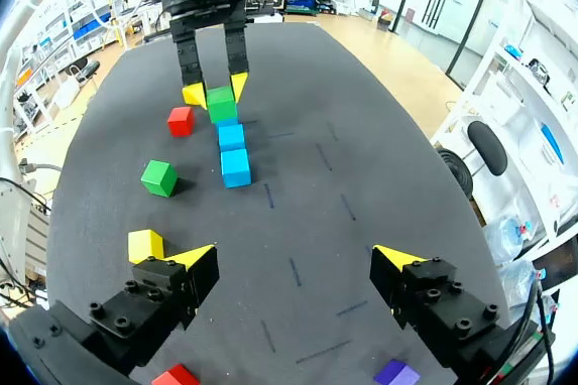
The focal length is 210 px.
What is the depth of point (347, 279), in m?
0.195
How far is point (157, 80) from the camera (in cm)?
34.3
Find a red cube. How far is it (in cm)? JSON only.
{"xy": [182, 120], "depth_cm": 24.7}
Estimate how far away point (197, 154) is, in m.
0.255
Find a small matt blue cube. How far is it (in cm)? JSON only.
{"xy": [236, 170], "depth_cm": 21.6}
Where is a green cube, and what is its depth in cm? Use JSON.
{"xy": [159, 175], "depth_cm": 19.8}
